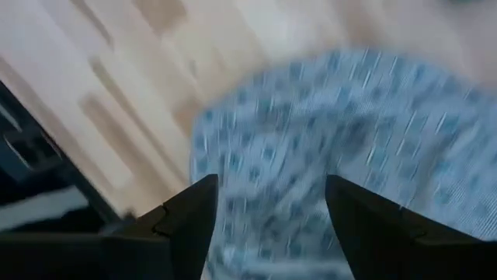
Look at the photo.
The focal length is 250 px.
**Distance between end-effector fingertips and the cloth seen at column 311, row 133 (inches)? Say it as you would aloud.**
Seven inches

